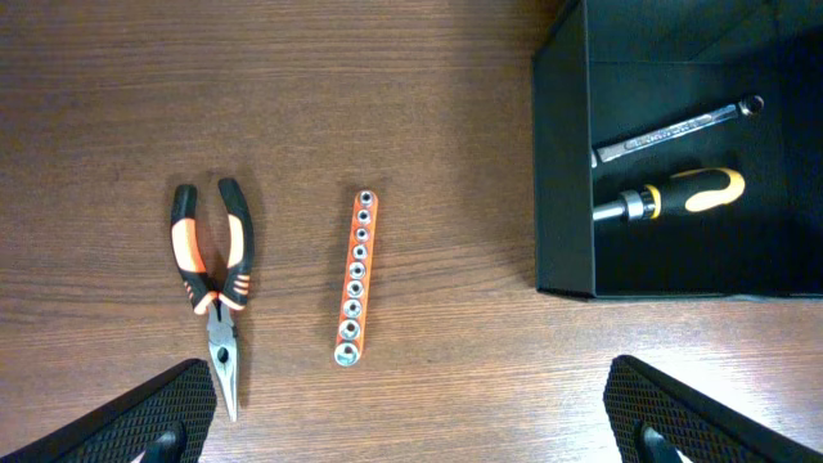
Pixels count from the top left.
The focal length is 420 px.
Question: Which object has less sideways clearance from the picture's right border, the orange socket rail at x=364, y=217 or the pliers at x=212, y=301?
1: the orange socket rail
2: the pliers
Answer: 1

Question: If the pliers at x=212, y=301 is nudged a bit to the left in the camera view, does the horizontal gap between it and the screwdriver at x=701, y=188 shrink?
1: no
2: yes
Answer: 1

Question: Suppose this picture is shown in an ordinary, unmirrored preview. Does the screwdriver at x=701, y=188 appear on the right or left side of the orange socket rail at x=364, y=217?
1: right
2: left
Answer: 1

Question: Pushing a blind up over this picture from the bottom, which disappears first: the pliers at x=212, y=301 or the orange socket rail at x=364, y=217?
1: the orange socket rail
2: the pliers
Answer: 2

